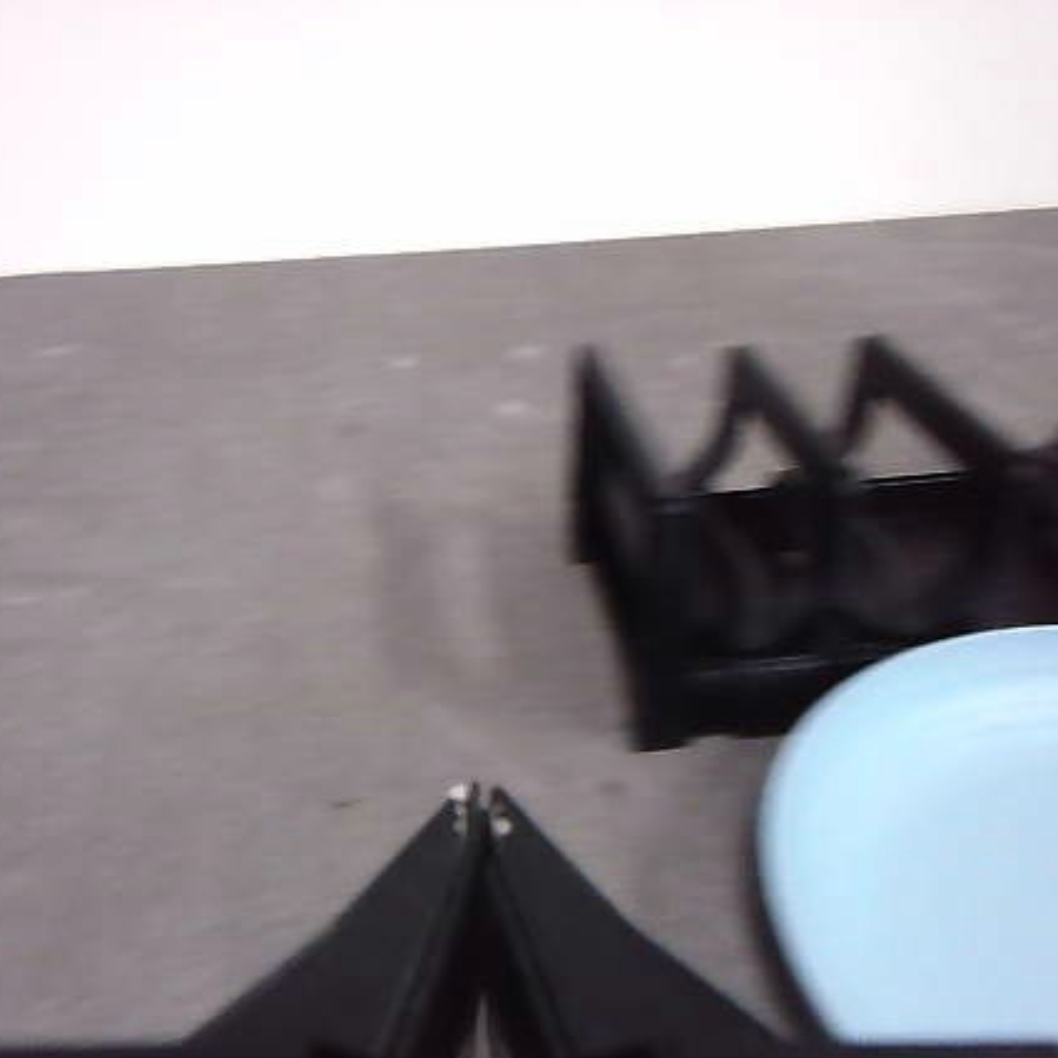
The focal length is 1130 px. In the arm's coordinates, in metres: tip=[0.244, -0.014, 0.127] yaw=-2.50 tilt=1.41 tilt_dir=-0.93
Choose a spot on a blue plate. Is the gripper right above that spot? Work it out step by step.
Blue plate: at (1034, 870)
Spot straight below the gripper: below the image
Gap right in the image ~ 0.134 m
Gap up in the image ~ 0.118 m
Image right, in the arm's axes = (cos(yaw), sin(yaw)) = (cos(-2.50), sin(-2.50)) = (-0.801, -0.598)
Image up, in the arm's axes = (-sin(yaw), cos(yaw)) = (0.598, -0.801)
Move = gap right * image right + gap up * image up = 0.134 * (-0.801, -0.598) + 0.118 * (0.598, -0.801) = (-0.037, -0.175) m
Target = tip + move = (0.244, -0.014) + (-0.037, -0.175) = (0.207, -0.189) m
Distance to move = sqrt((-0.037)**2 + (-0.175)**2) = 0.179 m
Lined up (within 0.02 m)? 0.179 >= 0.02, so no
